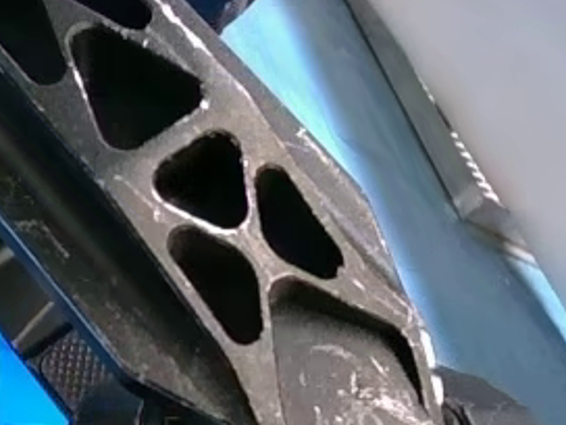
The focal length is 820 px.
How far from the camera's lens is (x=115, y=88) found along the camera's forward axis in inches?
3.10

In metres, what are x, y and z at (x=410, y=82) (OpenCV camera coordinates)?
(0.119, -0.120, 0.827)

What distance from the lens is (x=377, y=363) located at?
0.251ft

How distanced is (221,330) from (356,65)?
2.476ft

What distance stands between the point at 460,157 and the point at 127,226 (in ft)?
2.370

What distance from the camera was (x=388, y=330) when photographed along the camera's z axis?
7.8cm

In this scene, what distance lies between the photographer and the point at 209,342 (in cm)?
6.6

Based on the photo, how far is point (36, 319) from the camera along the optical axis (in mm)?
123

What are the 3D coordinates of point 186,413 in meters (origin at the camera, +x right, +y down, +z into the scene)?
(-0.008, 0.017, 0.069)

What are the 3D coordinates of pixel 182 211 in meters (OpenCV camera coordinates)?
(-0.008, 0.000, 0.069)

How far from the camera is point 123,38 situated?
0.253 feet

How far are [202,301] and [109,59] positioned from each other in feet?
0.082

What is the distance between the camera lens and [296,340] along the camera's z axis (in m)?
0.073

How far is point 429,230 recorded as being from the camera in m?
0.653

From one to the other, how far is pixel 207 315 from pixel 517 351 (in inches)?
23.07

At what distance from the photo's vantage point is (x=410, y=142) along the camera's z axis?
77.1 centimetres
